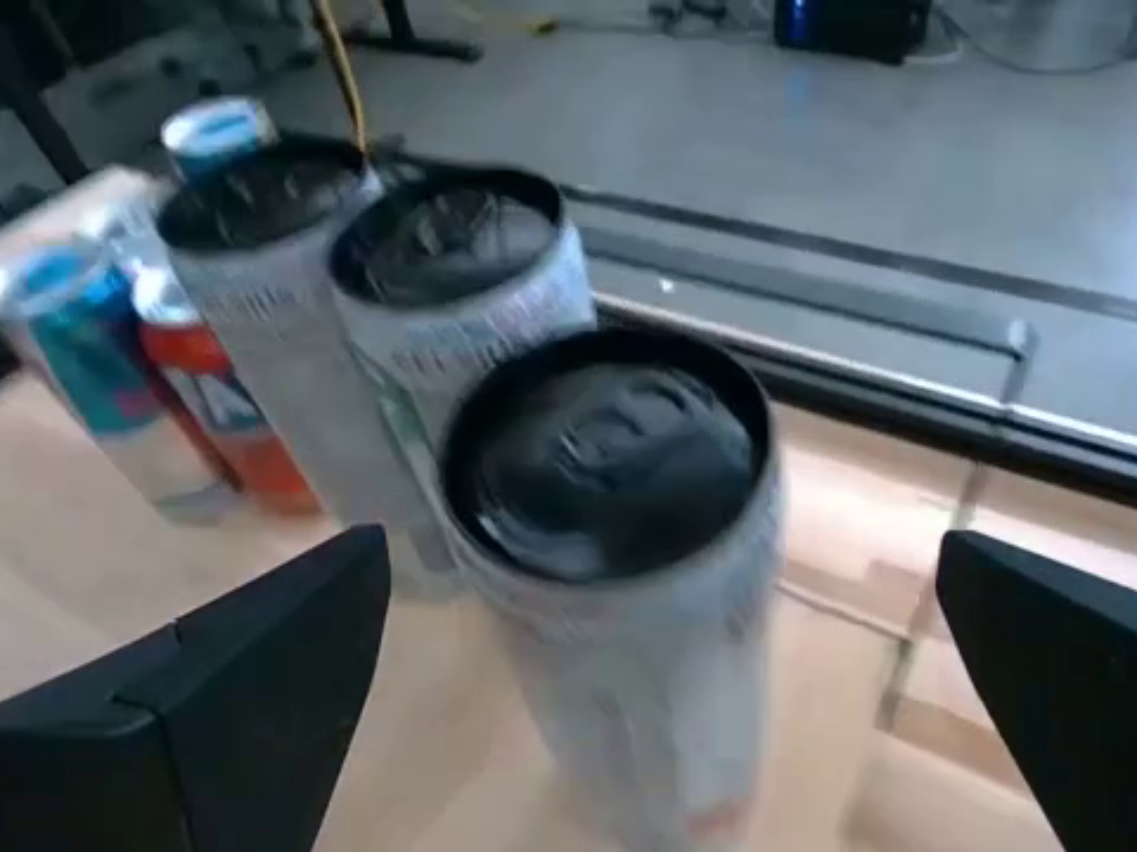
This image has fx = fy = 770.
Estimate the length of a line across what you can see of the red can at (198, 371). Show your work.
Actual size ≈ 12.6 cm
Edges: (138, 283), (297, 513)
Size in the image = √((297 - 138)² + (513 - 283)²) = 280 px
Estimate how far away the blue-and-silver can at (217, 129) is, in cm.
38.5
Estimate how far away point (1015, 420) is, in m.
0.361
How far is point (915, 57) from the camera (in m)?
2.506
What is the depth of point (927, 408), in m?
0.374
